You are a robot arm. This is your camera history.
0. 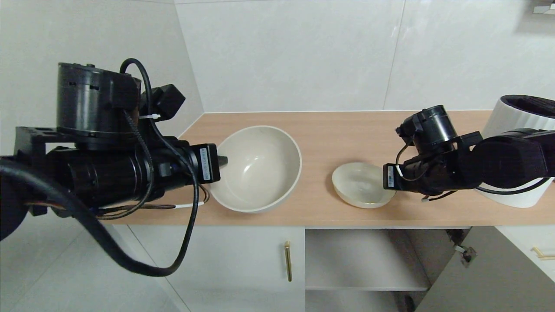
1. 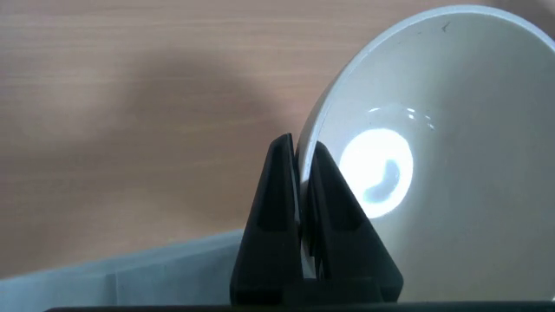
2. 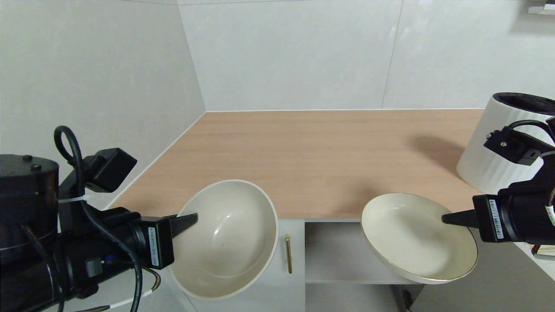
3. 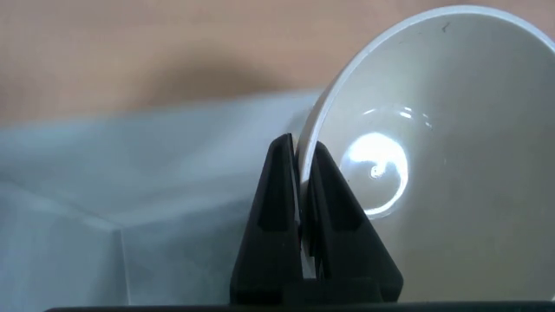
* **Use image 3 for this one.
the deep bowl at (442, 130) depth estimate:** 6.3 inches.
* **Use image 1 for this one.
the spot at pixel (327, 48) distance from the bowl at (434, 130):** 7.5 inches.
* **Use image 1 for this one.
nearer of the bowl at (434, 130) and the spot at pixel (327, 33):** The bowl at (434, 130).
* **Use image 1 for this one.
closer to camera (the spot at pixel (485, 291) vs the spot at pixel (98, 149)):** The spot at pixel (485, 291).
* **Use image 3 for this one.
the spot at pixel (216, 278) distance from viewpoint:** 34.1 inches.
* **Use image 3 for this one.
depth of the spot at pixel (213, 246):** 35.1 inches.
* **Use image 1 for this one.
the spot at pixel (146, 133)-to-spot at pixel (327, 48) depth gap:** 3.8 inches.
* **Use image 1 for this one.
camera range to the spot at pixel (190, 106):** 9.4 inches.
